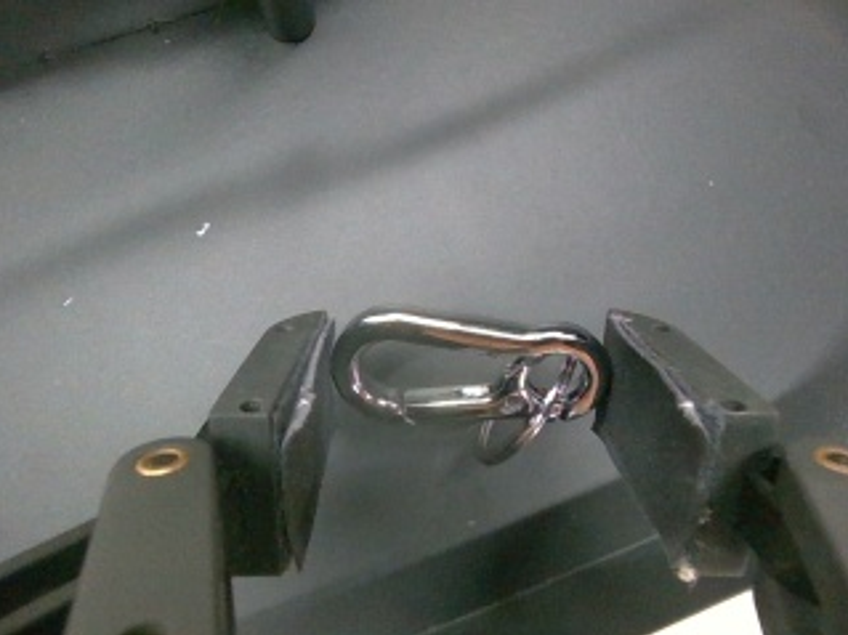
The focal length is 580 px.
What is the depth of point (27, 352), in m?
0.126
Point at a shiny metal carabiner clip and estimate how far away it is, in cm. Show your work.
Position in the image: (503, 399)
Endpoints: (333, 374), (601, 401)
Size in pixels = sqrt((601 - 333)^2 + (401 - 374)^2) = 269 px
Physical size: about 4.5 cm
Distance from the camera = focal length * physical size / size in pixels = 580 * 4.5 / 269 = 9.7 cm
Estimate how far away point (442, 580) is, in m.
0.128
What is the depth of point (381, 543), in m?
0.128
